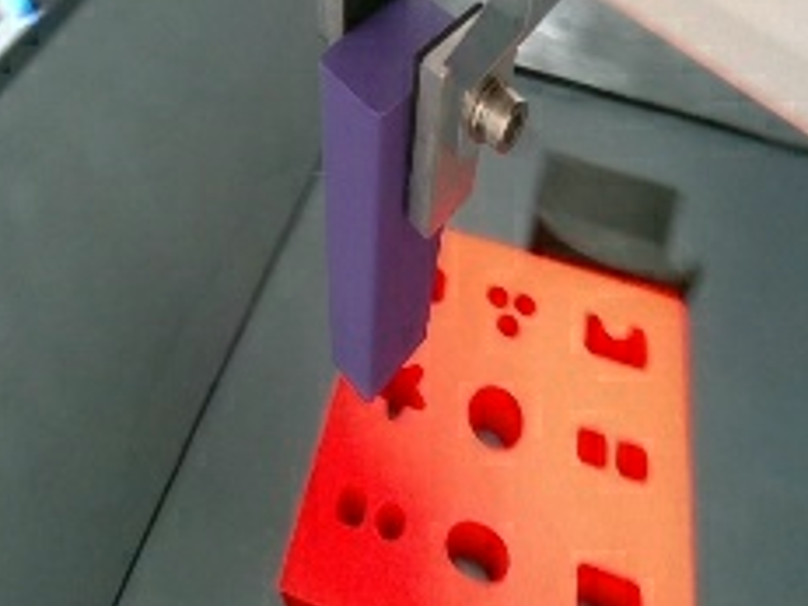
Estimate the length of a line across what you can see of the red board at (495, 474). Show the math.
True size: about 22.6 cm
Edge pixels: (327, 427), (691, 530)
Size in pixels = sqrt((691 - 327)^2 + (530 - 427)^2) = 378 px
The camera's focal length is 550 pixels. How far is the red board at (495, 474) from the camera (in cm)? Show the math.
Distance = focal length * true size / size in pixels = 550 * 22.6 / 378 = 32.9 cm
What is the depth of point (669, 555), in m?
0.318
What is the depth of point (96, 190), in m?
0.384
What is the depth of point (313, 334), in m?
0.454
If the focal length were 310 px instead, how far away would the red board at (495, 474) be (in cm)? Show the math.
Distance = focal length * true size / size in pixels = 310 * 22.6 / 378 = 18.5 cm
